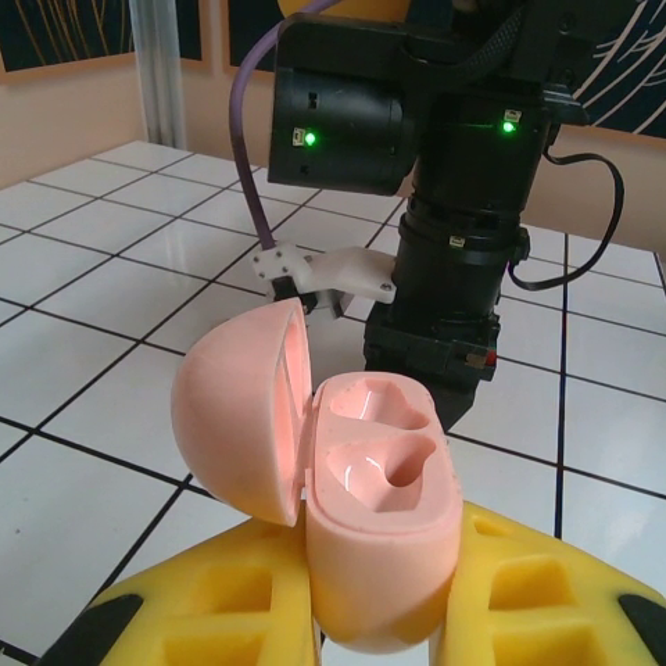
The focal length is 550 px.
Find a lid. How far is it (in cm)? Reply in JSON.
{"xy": [242, 389], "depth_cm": 6.4}
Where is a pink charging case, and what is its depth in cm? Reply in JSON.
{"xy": [365, 450], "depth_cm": 8.0}
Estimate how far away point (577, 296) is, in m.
0.522
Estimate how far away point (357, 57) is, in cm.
21.2
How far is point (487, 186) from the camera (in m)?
0.242
